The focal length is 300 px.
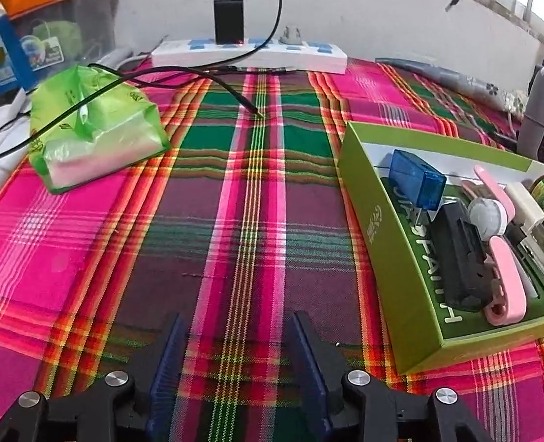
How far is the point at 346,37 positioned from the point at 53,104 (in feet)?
1.767

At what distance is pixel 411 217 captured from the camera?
6.77 inches

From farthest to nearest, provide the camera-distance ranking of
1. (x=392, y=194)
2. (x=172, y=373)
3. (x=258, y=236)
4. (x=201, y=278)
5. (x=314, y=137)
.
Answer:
(x=314, y=137)
(x=392, y=194)
(x=258, y=236)
(x=201, y=278)
(x=172, y=373)

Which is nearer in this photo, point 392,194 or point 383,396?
point 383,396

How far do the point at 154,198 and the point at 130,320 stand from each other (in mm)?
81

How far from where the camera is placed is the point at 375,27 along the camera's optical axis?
49.9 centimetres

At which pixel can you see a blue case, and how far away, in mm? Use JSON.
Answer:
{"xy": [417, 177], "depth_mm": 156}

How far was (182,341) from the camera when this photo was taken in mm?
105

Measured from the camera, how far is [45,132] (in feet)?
0.518

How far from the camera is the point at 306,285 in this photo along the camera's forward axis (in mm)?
140

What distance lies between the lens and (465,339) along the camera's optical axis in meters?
0.088

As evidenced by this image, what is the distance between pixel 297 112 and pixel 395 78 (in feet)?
0.802

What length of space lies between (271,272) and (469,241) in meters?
0.108

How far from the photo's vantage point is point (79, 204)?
16.6cm

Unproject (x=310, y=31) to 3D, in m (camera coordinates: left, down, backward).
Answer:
(-0.085, -0.372, -0.512)

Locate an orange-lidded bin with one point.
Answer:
(53, 7)

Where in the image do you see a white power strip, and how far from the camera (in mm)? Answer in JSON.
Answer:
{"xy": [305, 59], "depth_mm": 346}

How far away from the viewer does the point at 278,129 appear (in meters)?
0.230

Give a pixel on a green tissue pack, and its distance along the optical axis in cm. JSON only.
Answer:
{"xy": [93, 130], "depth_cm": 15.7}

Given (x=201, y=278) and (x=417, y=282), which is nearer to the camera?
(x=417, y=282)

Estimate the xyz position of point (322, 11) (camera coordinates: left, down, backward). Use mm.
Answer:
(-111, -405, -480)
